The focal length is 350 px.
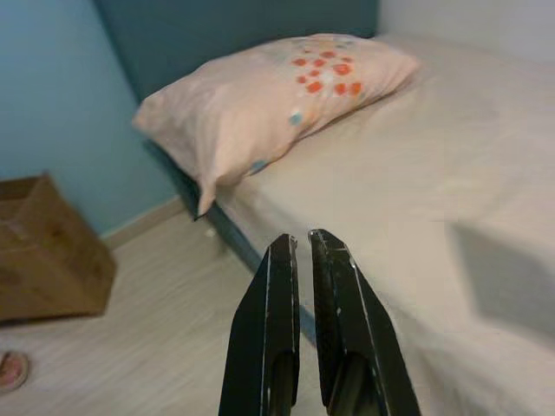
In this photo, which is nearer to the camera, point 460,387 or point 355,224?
point 460,387

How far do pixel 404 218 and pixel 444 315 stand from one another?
0.174 meters

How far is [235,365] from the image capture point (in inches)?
2.65

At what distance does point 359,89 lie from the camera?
0.820 meters

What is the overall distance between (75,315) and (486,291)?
1.046 metres

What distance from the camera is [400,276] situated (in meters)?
0.498

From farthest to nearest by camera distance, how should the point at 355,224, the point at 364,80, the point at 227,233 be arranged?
the point at 227,233 > the point at 364,80 > the point at 355,224

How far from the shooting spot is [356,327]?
70 mm

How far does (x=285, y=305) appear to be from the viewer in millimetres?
75

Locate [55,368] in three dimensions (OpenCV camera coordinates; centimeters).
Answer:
(-58.8, 42.8, 91.6)

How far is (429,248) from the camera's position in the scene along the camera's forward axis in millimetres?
523

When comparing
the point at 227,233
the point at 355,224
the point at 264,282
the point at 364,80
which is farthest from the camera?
the point at 227,233

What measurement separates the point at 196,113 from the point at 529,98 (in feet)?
2.519

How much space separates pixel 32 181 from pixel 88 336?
17.48 inches

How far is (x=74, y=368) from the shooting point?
91.0 cm

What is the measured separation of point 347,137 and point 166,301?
68.2cm

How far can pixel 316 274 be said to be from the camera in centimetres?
8.9

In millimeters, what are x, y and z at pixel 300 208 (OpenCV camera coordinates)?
(37, 4, 636)

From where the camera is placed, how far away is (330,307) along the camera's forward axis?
0.251ft

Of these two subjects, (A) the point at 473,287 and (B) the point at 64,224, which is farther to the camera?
(B) the point at 64,224

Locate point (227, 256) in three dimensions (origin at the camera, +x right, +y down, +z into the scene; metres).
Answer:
(-0.164, 0.156, 1.098)

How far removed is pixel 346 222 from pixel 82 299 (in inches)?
29.82

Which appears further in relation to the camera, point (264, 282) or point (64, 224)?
point (64, 224)
